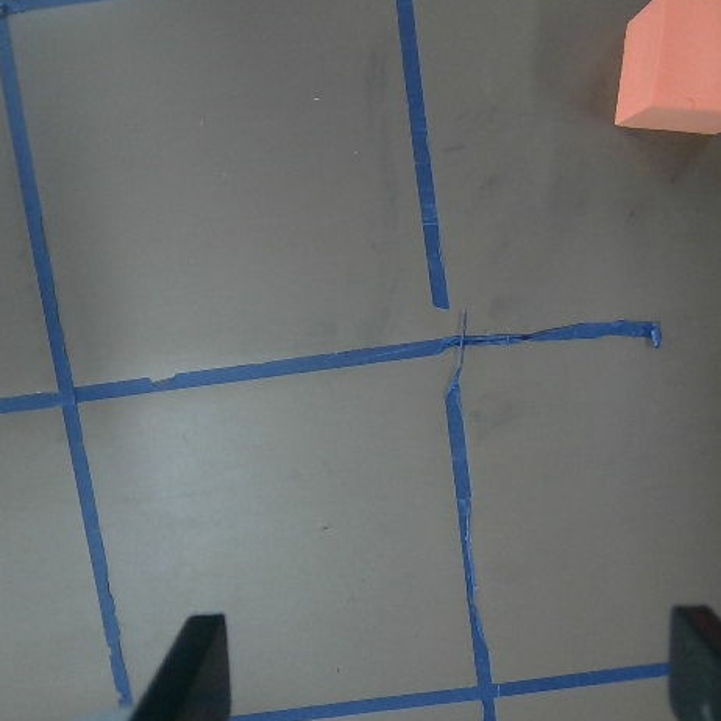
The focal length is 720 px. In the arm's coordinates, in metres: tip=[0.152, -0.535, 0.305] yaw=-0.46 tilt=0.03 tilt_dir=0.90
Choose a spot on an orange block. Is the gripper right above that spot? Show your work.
Orange block: at (696, 50)
Spot straight below the gripper: (410, 421)
Offset right in the picture ≈ 0.154 m
Offset up in the picture ≈ 0.205 m
Picture right, in the arm's axes = (cos(yaw), sin(yaw)) = (cos(-0.46), sin(-0.46)) = (0.896, -0.444)
Picture up, in the arm's axes = (-sin(yaw), cos(yaw)) = (0.444, 0.896)
Move = offset right * picture right + offset up * picture up = 0.154 * (0.896, -0.444) + 0.205 * (0.444, 0.896) = (0.229, 0.115) m
New position = tip + move = (0.152, -0.535) + (0.229, 0.115) = (0.381, -0.420) m
Length of the move = sqrt(0.229^2 + 0.115^2) = 0.256 m
Lined up (within 0.02 m)? 0.256 >= 0.02, so no
